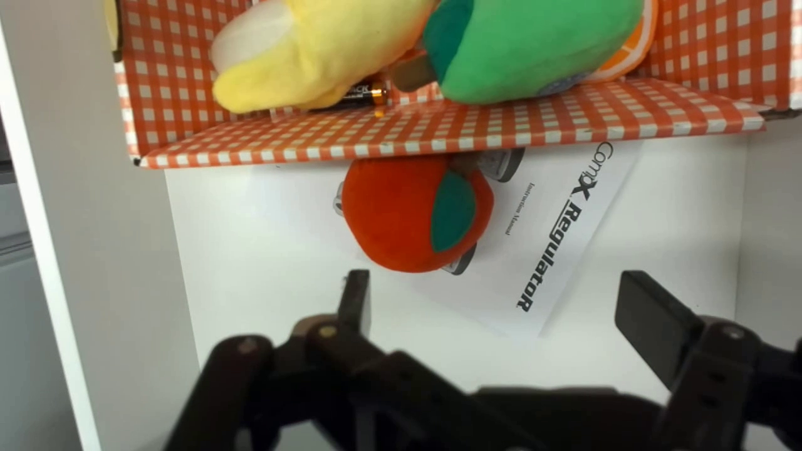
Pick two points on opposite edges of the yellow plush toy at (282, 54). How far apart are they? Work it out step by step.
Physical size: about 10.0 cm
Edge pixels: (211, 58), (410, 49)
Size in the image = sqrt((410 - 211)^2 + (58 - 49)^2) = 199 px
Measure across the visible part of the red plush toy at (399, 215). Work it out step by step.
Physical size: about 7.8 cm
Edge pixels: (344, 218), (491, 210)
Size in the image = sqrt((491 - 344)^2 + (218 - 210)^2) = 147 px
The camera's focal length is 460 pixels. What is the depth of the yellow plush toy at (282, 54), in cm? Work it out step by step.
Depth = focal length * physical size / size in the image = 460 * 10.0 / 199 = 23.1 cm
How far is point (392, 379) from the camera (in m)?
0.090
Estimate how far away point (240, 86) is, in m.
0.215
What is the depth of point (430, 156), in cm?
21.3
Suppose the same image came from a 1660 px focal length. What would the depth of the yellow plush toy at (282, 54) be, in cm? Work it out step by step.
Depth = focal length * physical size / size in the image = 1660 * 10.0 / 199 = 83.4 cm
